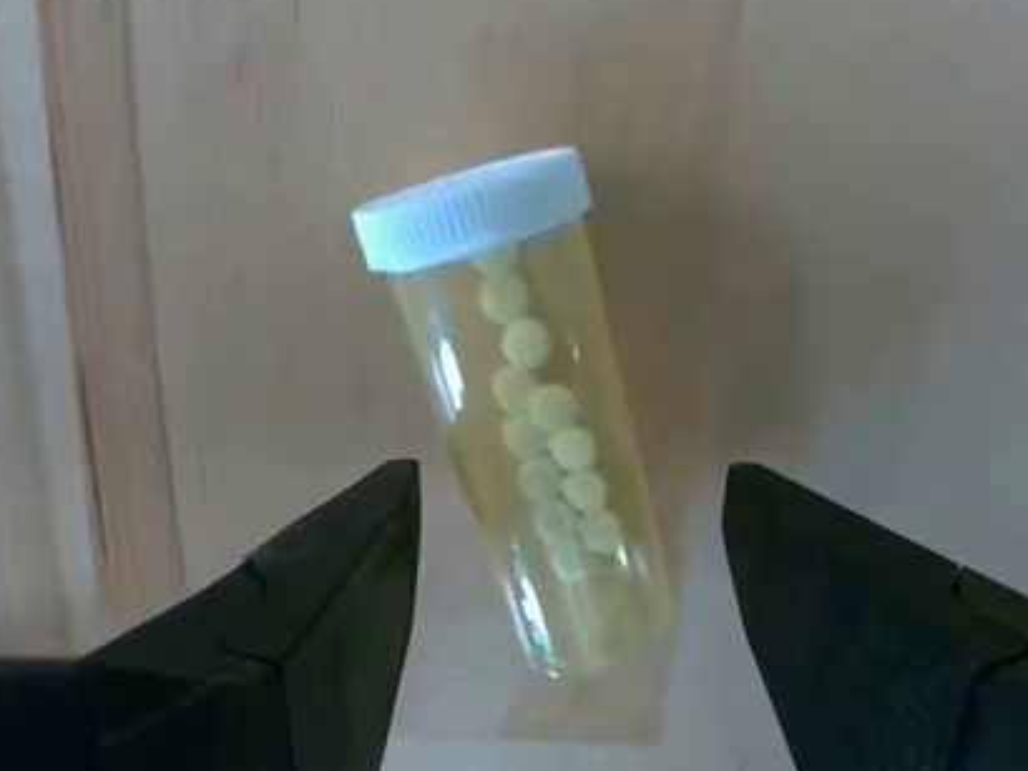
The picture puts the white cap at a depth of 9 cm.
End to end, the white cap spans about 3 cm.
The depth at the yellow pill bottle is 9 cm.
